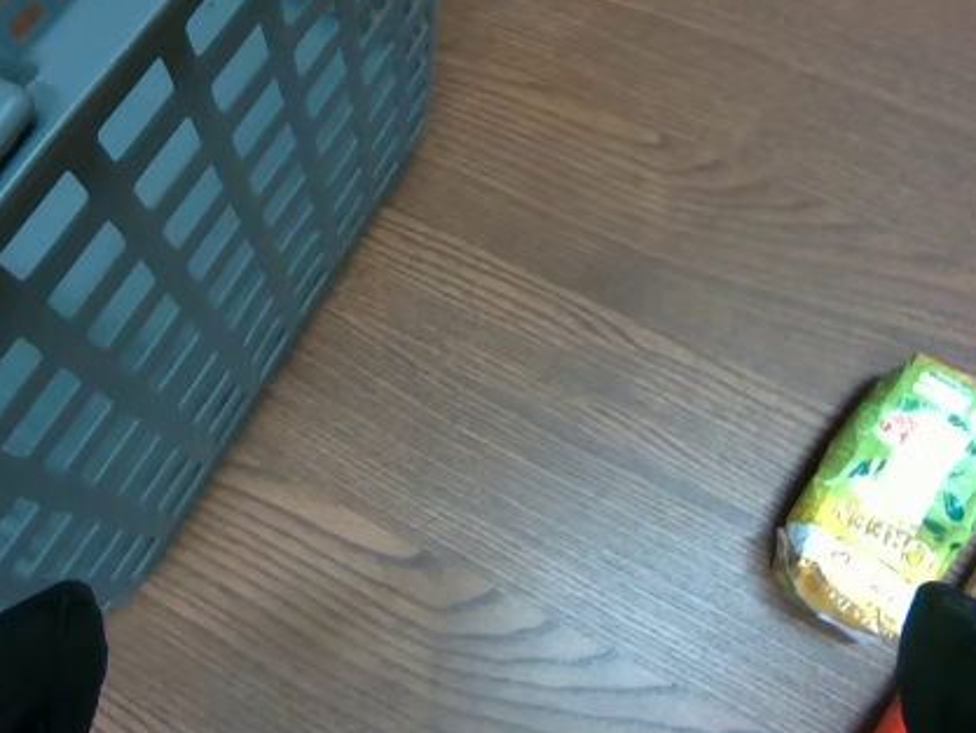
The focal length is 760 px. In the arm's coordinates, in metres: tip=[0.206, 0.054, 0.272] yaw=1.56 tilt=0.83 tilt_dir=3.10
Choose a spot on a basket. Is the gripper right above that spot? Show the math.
Basket: pixel (12, 317)
Going straight down, the gripper lands at: (466, 648)
Error right in the image ≈ -0.107 m
Error up in the image ≈ 0.068 m
Image right, in the arm's axes = (cos(yaw), sin(yaw)) = (cos(1.56), sin(1.56)) = (0.011, 1.000)
Image up, in the arm's axes = (-sin(yaw), cos(yaw)) = (-1.000, 0.011)
Move = error right × image right + error up × image up = -0.107 × (0.011, 1.000) + 0.068 × (-1.000, 0.011) = (-0.069, -0.106) m
New position = tip + move = (0.206, 0.054) + (-0.069, -0.106) = (0.137, -0.052) m
Length of the move = √((-0.069)² + (-0.106)²) = 0.126 m
Lined up (within 0.02 m)? 0.126 ≥ 0.02, so no
